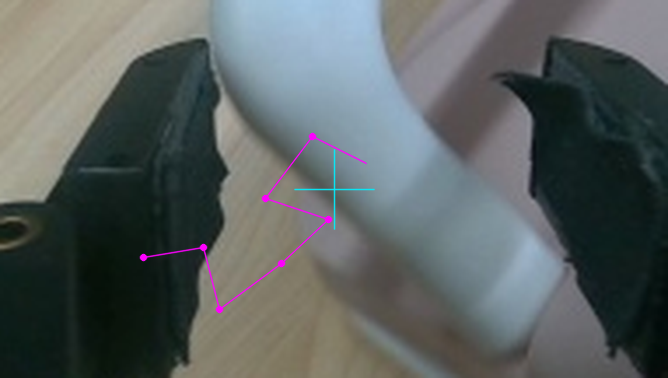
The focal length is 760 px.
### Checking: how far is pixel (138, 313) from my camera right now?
8.6 centimeters or so.

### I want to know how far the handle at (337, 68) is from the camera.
Approximately 12.3 centimeters.

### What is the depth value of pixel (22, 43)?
Somewhere near 34.9 centimeters.

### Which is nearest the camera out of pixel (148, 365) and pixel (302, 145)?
Pixel (148, 365) is closer.

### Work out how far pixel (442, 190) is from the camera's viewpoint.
Approximately 13.1 centimeters.

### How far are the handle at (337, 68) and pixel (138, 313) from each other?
Approximately 5.5 centimeters.

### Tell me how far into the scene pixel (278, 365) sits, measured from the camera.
Around 31.8 centimeters.

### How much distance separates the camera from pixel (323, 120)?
12.4 centimeters or so.

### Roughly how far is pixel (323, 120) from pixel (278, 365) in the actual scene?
21.1 centimeters or so.

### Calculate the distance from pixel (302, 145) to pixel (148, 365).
I get 4.6 centimeters.

